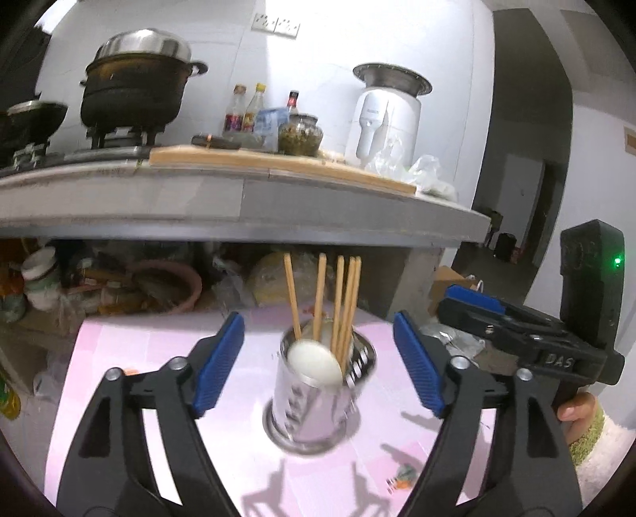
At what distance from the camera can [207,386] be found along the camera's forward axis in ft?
0.236

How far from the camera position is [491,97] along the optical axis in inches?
41.12

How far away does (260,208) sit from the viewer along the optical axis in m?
0.317

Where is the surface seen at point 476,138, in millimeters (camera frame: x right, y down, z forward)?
(943, -692, 1131)

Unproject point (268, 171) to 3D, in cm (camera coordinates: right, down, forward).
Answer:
(-6.7, -10.8, 30.7)

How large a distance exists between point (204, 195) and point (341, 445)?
38.5 centimetres

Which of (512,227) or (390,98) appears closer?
(390,98)

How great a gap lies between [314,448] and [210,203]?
0.349m

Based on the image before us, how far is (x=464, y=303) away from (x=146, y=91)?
589 mm

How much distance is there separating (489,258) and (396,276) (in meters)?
3.844

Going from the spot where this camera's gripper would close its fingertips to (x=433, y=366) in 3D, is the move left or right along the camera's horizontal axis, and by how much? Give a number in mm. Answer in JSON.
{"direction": "right", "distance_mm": 44}

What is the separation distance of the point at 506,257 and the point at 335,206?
14.642 feet

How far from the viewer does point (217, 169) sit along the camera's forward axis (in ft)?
0.905

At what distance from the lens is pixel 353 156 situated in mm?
719

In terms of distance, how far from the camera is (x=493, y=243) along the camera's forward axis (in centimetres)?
373.9

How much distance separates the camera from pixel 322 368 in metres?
0.193

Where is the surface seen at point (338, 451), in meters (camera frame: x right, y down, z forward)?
(0.026, 0.271, 0.252)

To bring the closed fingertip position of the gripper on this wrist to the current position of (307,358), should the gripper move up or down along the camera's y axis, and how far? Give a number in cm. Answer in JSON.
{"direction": "down", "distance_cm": 5.7}

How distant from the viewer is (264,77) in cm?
67.9

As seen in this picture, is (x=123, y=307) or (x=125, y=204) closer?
(x=125, y=204)

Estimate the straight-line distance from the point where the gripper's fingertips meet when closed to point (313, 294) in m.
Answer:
0.443

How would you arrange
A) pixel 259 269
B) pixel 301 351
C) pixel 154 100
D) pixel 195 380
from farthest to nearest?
pixel 259 269, pixel 154 100, pixel 301 351, pixel 195 380

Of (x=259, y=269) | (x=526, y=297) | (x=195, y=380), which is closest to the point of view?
(x=195, y=380)

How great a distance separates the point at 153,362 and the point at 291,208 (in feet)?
1.100

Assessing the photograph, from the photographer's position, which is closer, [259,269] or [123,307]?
[123,307]

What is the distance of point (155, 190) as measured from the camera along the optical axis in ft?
0.829

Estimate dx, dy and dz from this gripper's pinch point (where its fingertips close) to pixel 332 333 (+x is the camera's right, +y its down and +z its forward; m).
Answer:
(0.014, 0.054, 0.128)
